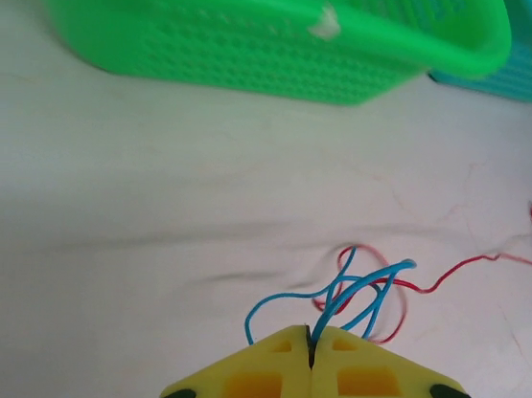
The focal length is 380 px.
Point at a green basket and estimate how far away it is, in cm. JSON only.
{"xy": [337, 40], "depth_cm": 14.0}
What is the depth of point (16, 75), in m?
0.16
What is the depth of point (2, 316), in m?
0.13
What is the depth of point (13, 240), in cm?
14.3
